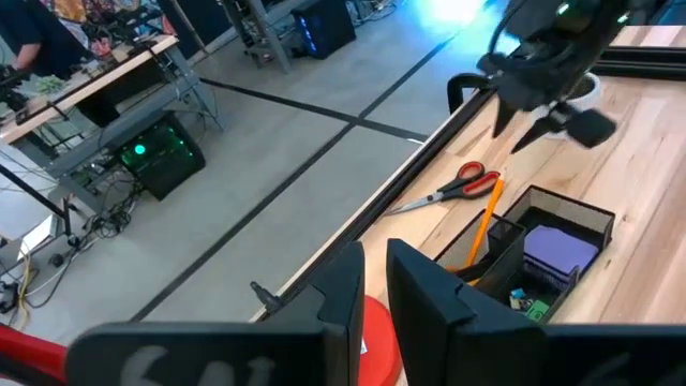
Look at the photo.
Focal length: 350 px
(1) Find the depth of the spot at column 202, row 305.
Solution: about 1.74 m
(2) What distance separates the spot at column 369, row 70 from the camera?
Solution: about 2.96 m
(3) Where along the depth axis is the spot at column 181, row 179, counting from the camera?
Solution: about 2.65 m
(4) What's the camera's distance to the spot at column 587, row 290?
Solution: about 0.40 m
(5) which one is more distant the spot at column 572, row 316 or the spot at column 498, row 78
Solution: the spot at column 498, row 78
(6) how far between the spot at column 181, row 179 and the spot at column 369, row 70
Solution: about 1.77 m
(7) What is the distance between the camera and the spot at column 144, row 34?
Solution: about 2.60 m
(8) In the actual world, the spot at column 202, row 305 is how far from the spot at column 498, row 78?
Solution: about 1.73 m
